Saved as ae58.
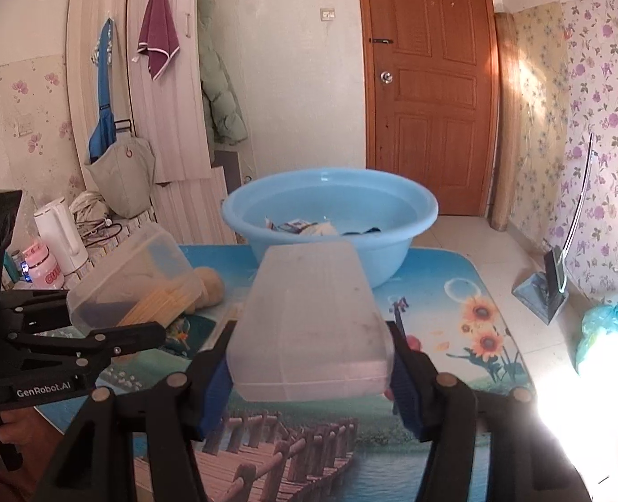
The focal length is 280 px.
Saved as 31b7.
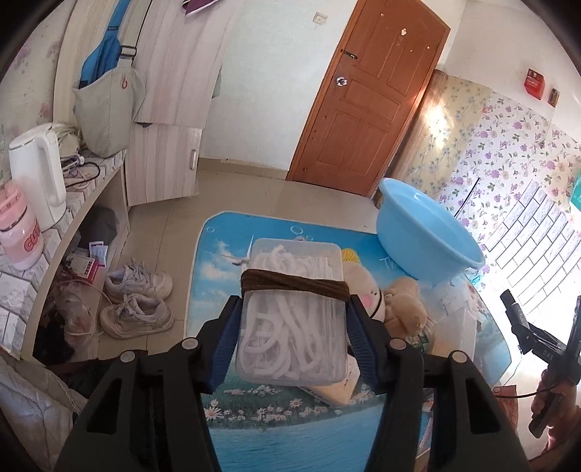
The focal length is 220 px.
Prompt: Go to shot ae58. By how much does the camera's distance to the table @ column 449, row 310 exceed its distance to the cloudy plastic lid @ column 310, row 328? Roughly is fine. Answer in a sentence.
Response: The table @ column 449, row 310 sits deeper in the scene than the cloudy plastic lid @ column 310, row 328, by 16cm.

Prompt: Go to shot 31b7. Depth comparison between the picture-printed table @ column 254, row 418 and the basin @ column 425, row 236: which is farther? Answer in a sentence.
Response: Looking at the picture-printed table @ column 254, row 418 and the basin @ column 425, row 236, the one further back is the basin.

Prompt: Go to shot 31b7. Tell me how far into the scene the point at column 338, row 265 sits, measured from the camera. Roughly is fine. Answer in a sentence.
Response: The photo places the point at column 338, row 265 at a depth of 12cm.

